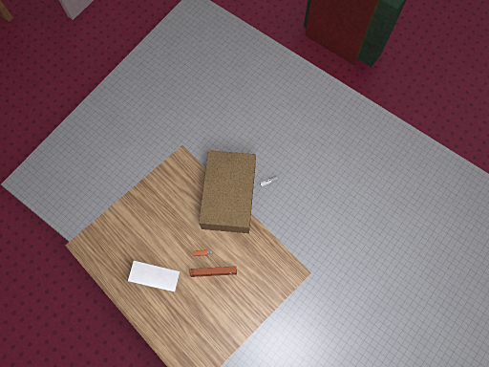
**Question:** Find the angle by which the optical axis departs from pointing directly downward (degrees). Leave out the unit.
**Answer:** 19

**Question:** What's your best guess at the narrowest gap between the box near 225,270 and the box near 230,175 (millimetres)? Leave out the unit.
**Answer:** 93

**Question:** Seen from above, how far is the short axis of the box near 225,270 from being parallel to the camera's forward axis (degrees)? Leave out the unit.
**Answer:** 3

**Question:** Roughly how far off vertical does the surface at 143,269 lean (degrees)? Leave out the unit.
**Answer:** 74

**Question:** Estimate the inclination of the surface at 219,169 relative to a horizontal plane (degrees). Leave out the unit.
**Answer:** 0

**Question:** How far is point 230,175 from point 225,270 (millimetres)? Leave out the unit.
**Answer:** 241

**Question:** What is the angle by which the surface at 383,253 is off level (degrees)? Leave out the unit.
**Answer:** 0

